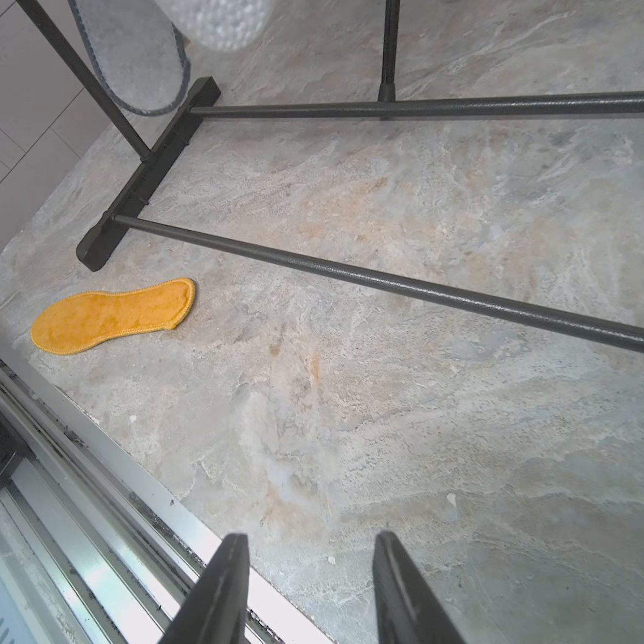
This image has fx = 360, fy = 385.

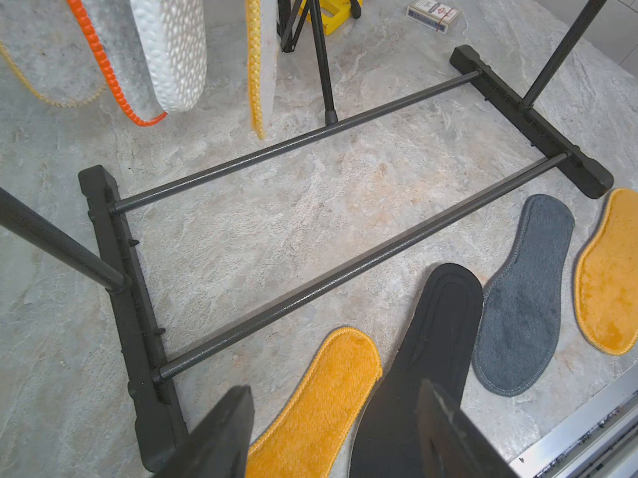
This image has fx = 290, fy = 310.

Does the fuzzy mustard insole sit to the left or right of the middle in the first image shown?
Left
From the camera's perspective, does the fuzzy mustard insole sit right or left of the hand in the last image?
Right
